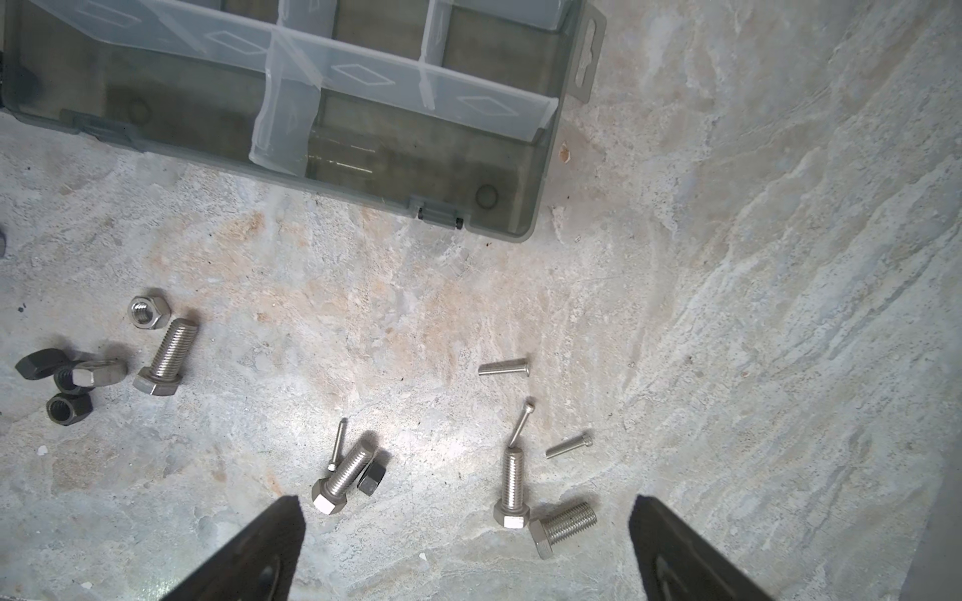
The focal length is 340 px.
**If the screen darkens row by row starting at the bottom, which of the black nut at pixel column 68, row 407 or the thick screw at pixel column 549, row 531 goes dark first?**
The thick screw.

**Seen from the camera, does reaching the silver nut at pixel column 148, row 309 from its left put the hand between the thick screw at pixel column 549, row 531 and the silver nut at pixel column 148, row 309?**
No.

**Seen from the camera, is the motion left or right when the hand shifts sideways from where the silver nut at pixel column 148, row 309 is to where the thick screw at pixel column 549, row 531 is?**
Right.

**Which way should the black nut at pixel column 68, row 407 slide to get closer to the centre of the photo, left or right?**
Right.

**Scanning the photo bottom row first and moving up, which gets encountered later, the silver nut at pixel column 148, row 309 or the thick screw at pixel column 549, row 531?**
The silver nut.

